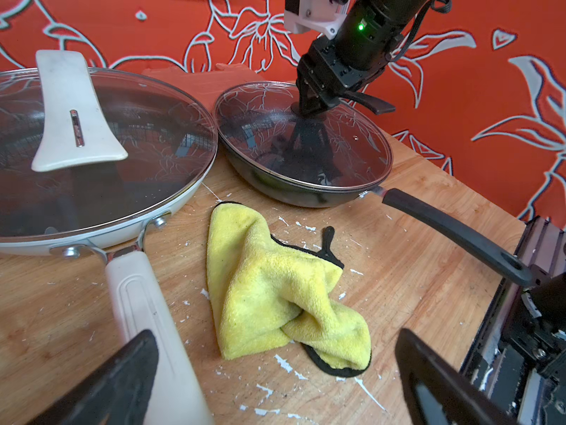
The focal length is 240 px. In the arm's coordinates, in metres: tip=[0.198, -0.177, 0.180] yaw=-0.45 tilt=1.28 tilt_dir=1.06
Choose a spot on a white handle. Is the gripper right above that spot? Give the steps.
White handle: at (177, 404)
Spot straight below the gripper: (237, 410)
Error right in the picture ≈ -0.040 m
Error up in the picture ≈ -0.011 m, after correcting for the viewing angle (in raw pixels, the point is above the landing spot)
Picture right, in the arm's axes = (cos(yaw), sin(yaw)) = (cos(-0.45), sin(-0.45)) = (0.900, -0.435)
Picture up, in the arm's axes = (-sin(yaw), cos(yaw)) = (0.435, 0.900)
Move = error right * picture right + error up * picture up = -0.040 * (0.900, -0.435) + (-0.011) * (0.435, 0.900) = (-0.041, 0.007) m
Target = tip + move = (0.198, -0.177) + (-0.041, 0.007) = (0.157, -0.170) m
Length of the move = sqrt((-0.041)^2 + 0.007^2) = 0.042 m
Lined up (within 0.02 m)? 0.042 >= 0.02, so no
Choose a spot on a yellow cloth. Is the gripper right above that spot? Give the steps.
Yellow cloth: at (271, 284)
Spot straight below the gripper: (237, 410)
Error right in the picture ≈ 0.016 m
Error up in the picture ≈ 0.075 m
Picture right, in the arm's axes = (cos(yaw), sin(yaw)) = (cos(-0.45), sin(-0.45)) = (0.900, -0.435)
Picture up, in the arm's axes = (-sin(yaw), cos(yaw)) = (0.435, 0.900)
Move = error right * picture right + error up * picture up = 0.016 * (0.900, -0.435) + 0.075 * (0.435, 0.900) = (0.047, 0.061) m
Target = tip + move = (0.198, -0.177) + (0.047, 0.061) = (0.245, -0.116) m
Length of the move = sqrt(0.047^2 + 0.061^2) = 0.077 m
Lined up (within 0.02 m)? 0.077 >= 0.02, so no
